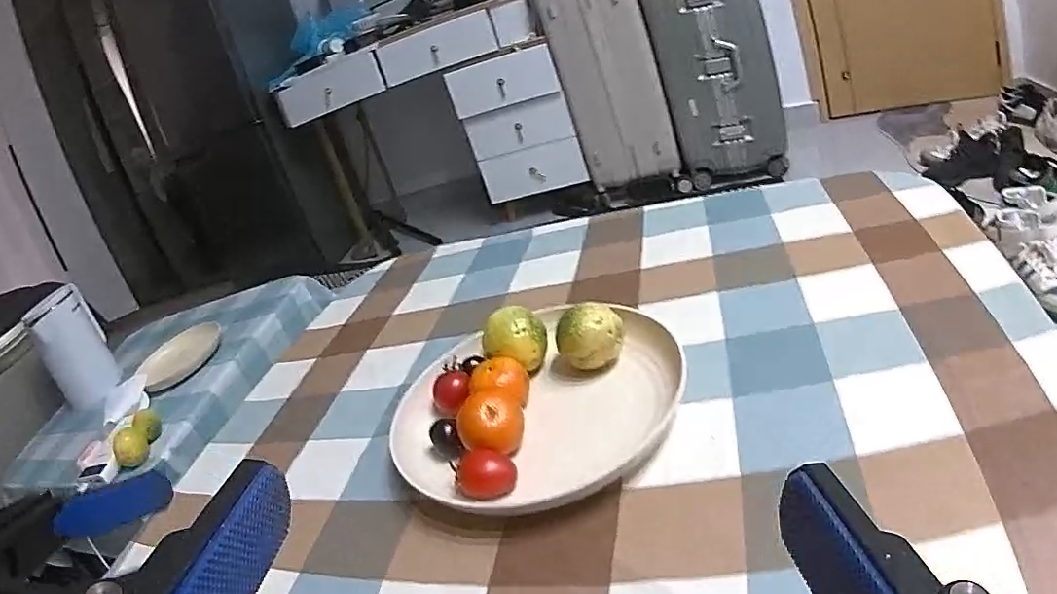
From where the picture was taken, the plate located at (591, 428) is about 371 mm away.
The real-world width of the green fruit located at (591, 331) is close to 46 mm.
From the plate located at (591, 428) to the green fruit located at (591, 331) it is 66 mm.
